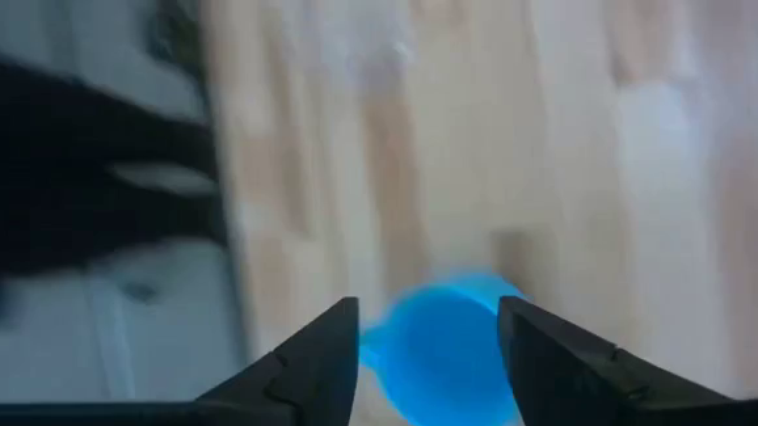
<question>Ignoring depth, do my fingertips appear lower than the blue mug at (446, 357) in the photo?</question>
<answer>No.</answer>
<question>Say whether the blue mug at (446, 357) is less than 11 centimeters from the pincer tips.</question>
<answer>No.</answer>
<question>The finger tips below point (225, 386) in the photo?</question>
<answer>No.</answer>
